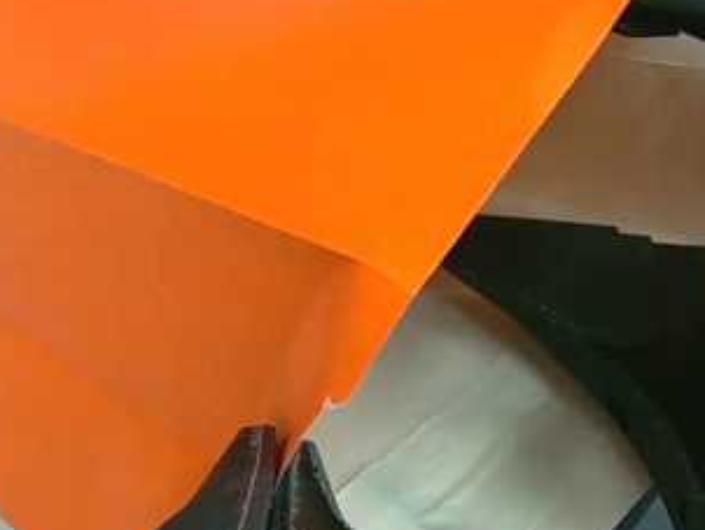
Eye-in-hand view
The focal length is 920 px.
[request] How far away from the viewer does point x=384, y=166 sit?
[reply] About 5.2 inches.
[request] If I'm looking through this camera, how far away is point x=152, y=101?
[reply] Point x=152, y=101 sits about 6.0 inches away.
[request] What's the range from the camera to point x=218, y=171?
[reply] About 5.4 inches from the camera.
